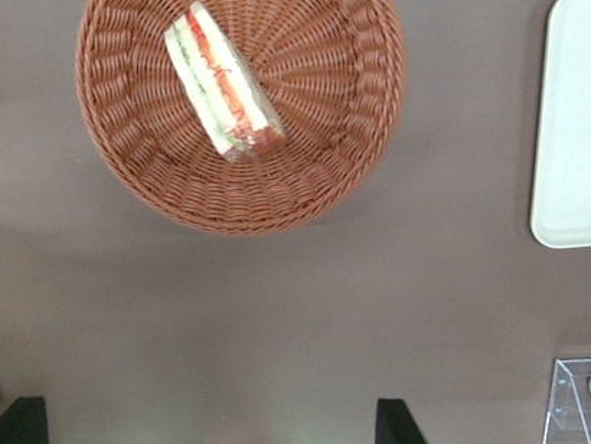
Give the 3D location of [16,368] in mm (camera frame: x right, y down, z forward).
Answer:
(-337, 177, 649)

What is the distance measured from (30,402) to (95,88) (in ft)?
1.367

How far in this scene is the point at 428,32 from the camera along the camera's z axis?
54.6cm

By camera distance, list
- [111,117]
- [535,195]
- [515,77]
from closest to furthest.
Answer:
[111,117]
[515,77]
[535,195]

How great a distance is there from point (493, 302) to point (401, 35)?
0.326 metres

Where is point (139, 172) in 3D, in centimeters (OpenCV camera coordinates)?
(-15.2, -4.8, 53.3)

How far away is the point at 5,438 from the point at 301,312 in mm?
530

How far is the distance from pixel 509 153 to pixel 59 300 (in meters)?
0.516

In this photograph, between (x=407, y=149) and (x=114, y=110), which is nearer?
(x=114, y=110)

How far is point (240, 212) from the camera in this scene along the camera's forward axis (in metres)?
0.555

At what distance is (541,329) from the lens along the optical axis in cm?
66.4

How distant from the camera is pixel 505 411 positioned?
27.65 inches

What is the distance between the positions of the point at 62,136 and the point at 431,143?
1.241ft

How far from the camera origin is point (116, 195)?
583mm

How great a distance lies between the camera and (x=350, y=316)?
0.646 m

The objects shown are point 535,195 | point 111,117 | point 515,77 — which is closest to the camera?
point 111,117

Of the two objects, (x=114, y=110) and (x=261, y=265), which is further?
(x=261, y=265)

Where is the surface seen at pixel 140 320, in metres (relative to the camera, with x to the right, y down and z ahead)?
(-0.180, 0.114, 0.635)

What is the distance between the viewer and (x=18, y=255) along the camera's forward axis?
60.0 centimetres

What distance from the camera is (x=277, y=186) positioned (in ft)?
1.867

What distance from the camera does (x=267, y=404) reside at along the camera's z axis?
682 millimetres

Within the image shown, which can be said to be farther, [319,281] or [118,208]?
[319,281]

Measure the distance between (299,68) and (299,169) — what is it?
0.325 feet
